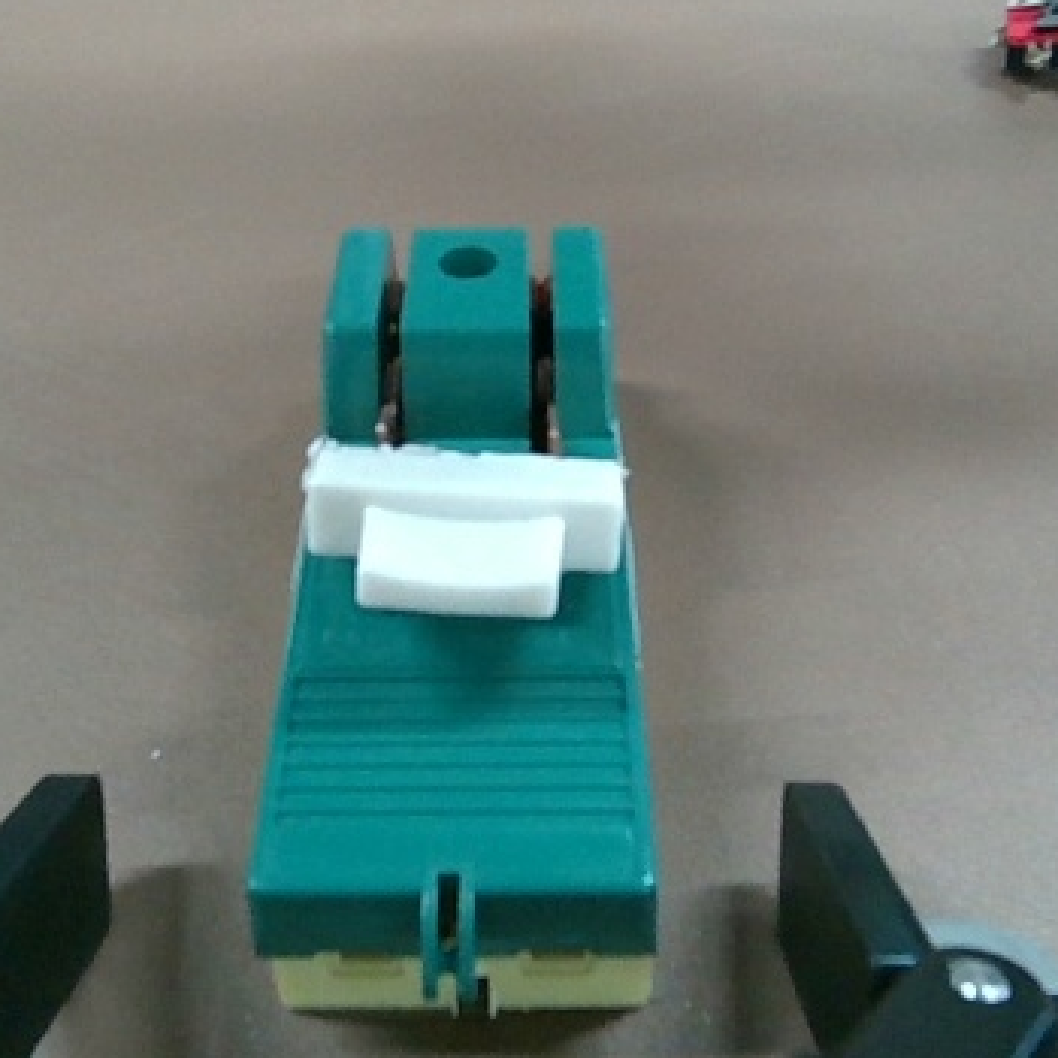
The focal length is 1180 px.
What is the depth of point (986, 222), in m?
0.280
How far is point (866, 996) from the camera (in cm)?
11.5
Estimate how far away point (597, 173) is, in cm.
29.9
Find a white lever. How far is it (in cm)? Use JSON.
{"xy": [451, 536], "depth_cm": 14.9}
